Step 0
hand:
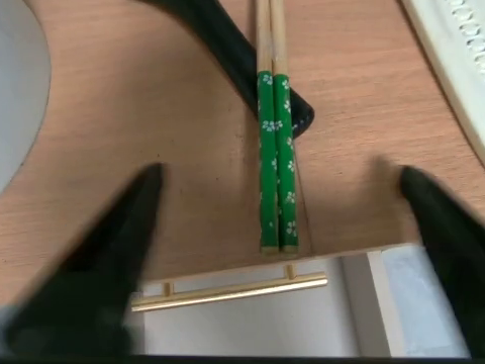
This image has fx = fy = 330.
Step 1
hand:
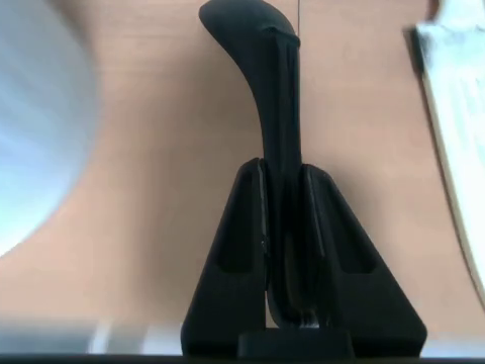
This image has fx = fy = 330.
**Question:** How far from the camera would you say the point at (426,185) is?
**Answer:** 18.6 cm

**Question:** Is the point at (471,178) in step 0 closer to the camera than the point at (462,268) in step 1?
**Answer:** yes

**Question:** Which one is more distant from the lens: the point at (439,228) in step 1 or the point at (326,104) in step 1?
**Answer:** the point at (326,104) in step 1

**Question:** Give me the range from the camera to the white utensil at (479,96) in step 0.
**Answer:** 14.0 cm

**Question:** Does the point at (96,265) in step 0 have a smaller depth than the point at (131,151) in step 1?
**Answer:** yes

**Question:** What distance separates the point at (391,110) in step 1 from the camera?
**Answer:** 20.3 cm

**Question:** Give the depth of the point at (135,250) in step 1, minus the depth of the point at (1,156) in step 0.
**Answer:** 4.2 cm

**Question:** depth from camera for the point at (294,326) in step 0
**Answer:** 50.6 cm

